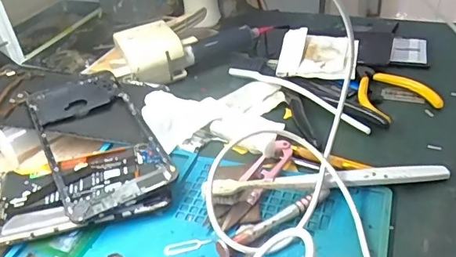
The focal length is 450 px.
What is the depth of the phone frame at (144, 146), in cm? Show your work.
Endpoints: (76, 77), (129, 206)
True size ≈ 12.2 cm
Size in pixels = √((129 - 76)² + (206 - 77)²) = 139 px
Distance = focal length × true size / size in pixels = 450 × 12.2 / 139 = 39.5 cm
